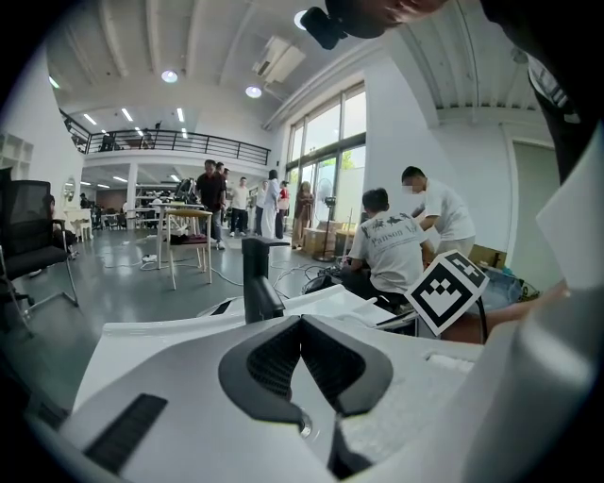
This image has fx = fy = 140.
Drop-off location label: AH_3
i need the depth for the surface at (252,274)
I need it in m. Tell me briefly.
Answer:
Roughly 0.20 m.
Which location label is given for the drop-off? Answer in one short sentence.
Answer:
The drop-off location label is AH_3.
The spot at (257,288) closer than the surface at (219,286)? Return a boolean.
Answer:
True
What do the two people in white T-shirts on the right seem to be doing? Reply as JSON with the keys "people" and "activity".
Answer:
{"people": 2, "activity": "working on something low down near the floor"}
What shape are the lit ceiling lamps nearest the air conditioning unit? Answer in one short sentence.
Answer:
They look round.
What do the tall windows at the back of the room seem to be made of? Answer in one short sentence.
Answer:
They seem to be made of glass panes set in frames.
